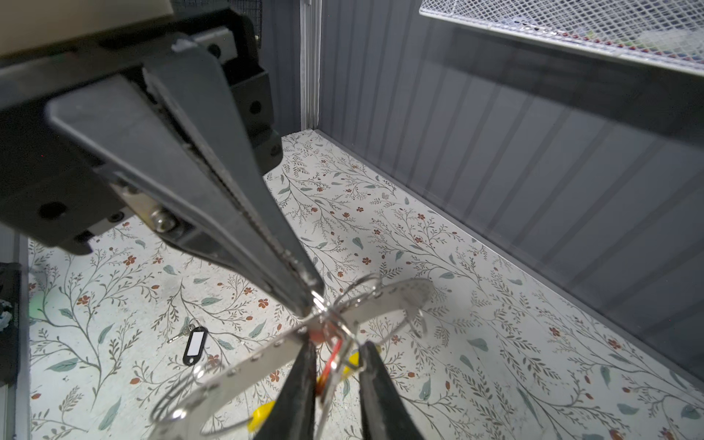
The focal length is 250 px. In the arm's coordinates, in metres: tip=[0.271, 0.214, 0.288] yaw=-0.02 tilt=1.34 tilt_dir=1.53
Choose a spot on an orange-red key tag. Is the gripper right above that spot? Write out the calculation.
Orange-red key tag: at (330, 362)
Spot straight below the gripper: (336, 355)
Offset right in the picture ≈ -0.003 m
Offset up in the picture ≈ -0.006 m
Picture right, in the arm's axes = (cos(yaw), sin(yaw)) = (cos(-0.02), sin(-0.02)) = (1.000, -0.020)
Picture up, in the arm's axes = (-sin(yaw), cos(yaw)) = (0.020, 1.000)
Move = offset right × picture right + offset up × picture up = -0.003 × (1.000, -0.020) + (-0.006) × (0.020, 1.000) = (-0.003, -0.006) m
Goal = tip + move = (0.271, 0.214) + (-0.003, -0.006) = (0.268, 0.208) m
Distance to move = √((-0.003)² + (-0.006)²) = 0.007 m
Lined up (within 0.02 m)? 0.007 < 0.02, so yes
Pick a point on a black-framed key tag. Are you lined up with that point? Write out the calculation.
Black-framed key tag: at (195, 345)
Spot straight below the gripper: (336, 355)
Offset right in the picture ≈ -0.170 m
Offset up in the picture ≈ 0.116 m
Picture right, in the arm's axes = (cos(yaw), sin(yaw)) = (cos(-0.02), sin(-0.02)) = (1.000, -0.020)
Picture up, in the arm's axes = (-sin(yaw), cos(yaw)) = (0.020, 1.000)
Move = offset right × picture right + offset up × picture up = -0.170 × (1.000, -0.020) + 0.116 × (0.020, 1.000) = (-0.168, 0.119) m
Goal = tip + move = (0.271, 0.214) + (-0.168, 0.119) = (0.103, 0.333) m
Distance to move = √((-0.168)² + 0.119²) = 0.206 m
Lined up (within 0.02 m)? 0.206 ≥ 0.02, so no
